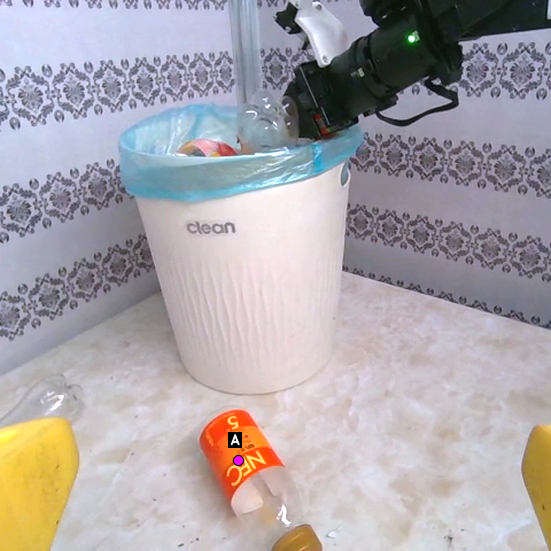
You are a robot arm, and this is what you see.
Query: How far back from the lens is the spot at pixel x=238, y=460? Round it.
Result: It's 40 cm away.
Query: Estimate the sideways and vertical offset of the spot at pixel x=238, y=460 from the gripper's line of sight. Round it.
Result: Slide 5 cm left and 25 cm down.
